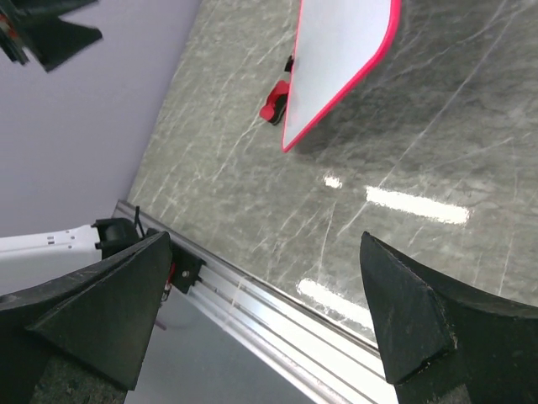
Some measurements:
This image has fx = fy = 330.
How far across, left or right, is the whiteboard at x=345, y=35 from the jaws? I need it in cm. 7.4 cm to the right.
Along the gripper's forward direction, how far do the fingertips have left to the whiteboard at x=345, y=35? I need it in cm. Approximately 26.1 cm.
